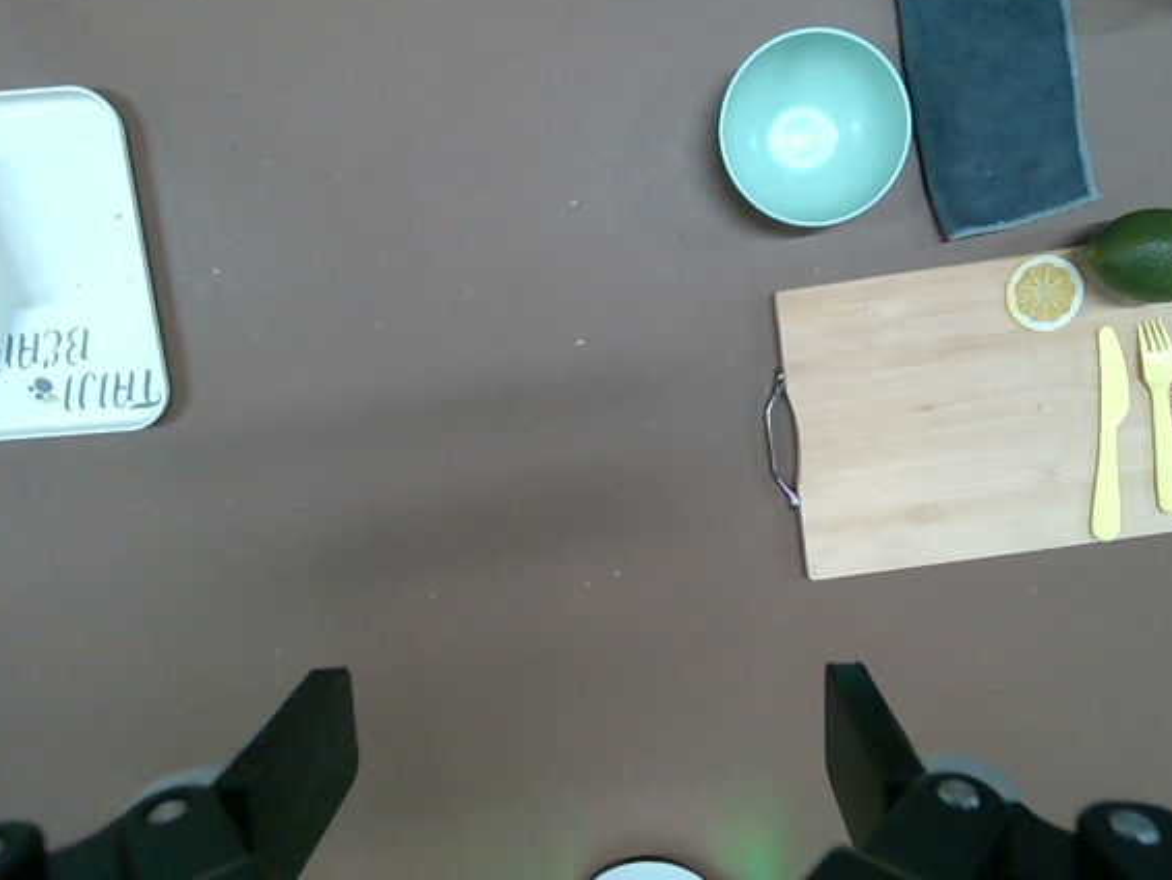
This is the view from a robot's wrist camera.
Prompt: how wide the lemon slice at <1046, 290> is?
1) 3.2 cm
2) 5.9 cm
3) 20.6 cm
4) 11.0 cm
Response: 2

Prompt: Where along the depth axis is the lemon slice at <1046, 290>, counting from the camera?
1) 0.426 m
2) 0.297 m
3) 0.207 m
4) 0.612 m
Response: 4

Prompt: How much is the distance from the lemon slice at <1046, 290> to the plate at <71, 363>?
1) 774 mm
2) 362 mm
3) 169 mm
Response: 1

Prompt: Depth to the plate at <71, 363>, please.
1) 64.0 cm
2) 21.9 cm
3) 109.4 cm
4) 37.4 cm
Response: 1

